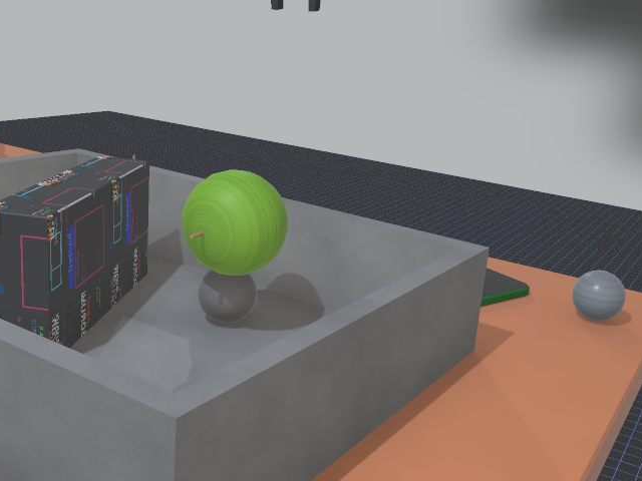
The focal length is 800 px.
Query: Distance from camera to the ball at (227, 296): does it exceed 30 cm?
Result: Yep
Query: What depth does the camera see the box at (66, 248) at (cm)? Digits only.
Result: 47.2
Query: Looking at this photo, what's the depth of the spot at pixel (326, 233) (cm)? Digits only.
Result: 58.3
